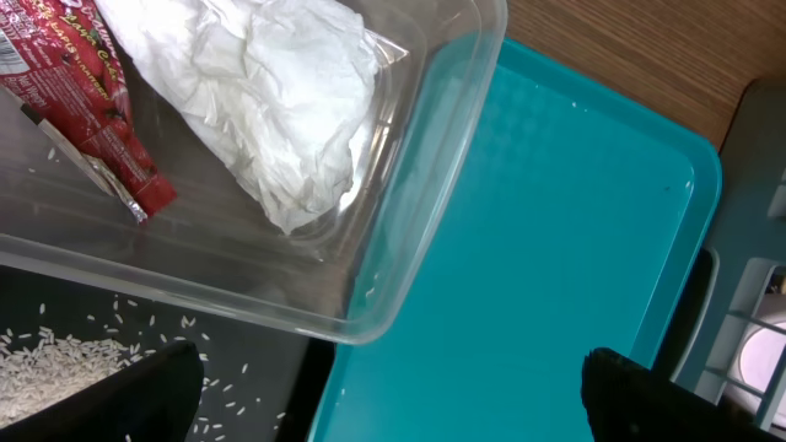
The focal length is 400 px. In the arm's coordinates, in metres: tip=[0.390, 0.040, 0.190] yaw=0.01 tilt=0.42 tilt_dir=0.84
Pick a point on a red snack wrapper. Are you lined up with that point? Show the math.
Red snack wrapper: at (62, 71)
Where the gripper would land: (314, 230)
Offset right in the image ≈ -0.123 m
Offset up in the image ≈ 0.089 m
Image right, in the arm's axes = (cos(yaw), sin(yaw)) = (cos(0.01), sin(0.01)) = (1.000, 0.010)
Image up, in the arm's axes = (-sin(yaw), cos(yaw)) = (-0.010, 1.000)
Move = offset right · image right + offset up · image up = -0.123 · (1.000, 0.010) + 0.089 · (-0.010, 1.000) = (-0.124, 0.088) m
Goal = tip + move = (0.390, 0.040) + (-0.124, 0.088) = (0.266, 0.128) m
Length of the move = √((-0.124)² + 0.088²) = 0.152 m
Lined up (within 0.02 m)? 0.152 ≥ 0.02, so no
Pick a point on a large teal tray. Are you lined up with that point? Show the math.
Large teal tray: at (549, 281)
Where the gripper would land: (314, 230)
Offset right in the image ≈ 0.198 m
Offset up in the image ≈ -0.055 m
Image right, in the arm's axes = (cos(yaw), sin(yaw)) = (cos(0.01), sin(0.01)) = (1.000, 0.010)
Image up, in the arm's axes = (-sin(yaw), cos(yaw)) = (-0.010, 1.000)
Move = offset right · image right + offset up · image up = 0.198 · (1.000, 0.010) + (-0.055) · (-0.010, 1.000) = (0.199, -0.053) m
Goal = tip + move = (0.390, 0.040) + (0.199, -0.053) = (0.589, -0.013) m
Length of the move = √(0.199² + (-0.053)²) = 0.206 m
Lined up (within 0.02 m)? 0.206 ≥ 0.02, so no
